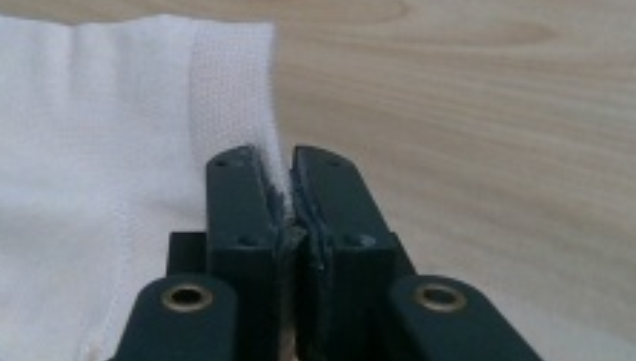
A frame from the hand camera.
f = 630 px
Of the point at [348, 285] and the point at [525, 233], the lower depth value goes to the point at [348, 285].
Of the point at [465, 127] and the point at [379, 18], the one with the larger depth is the point at [379, 18].
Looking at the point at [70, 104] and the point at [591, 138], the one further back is the point at [591, 138].
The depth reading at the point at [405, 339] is 69 mm.
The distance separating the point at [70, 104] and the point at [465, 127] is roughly 123 mm.
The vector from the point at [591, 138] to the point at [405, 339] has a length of 147 mm.
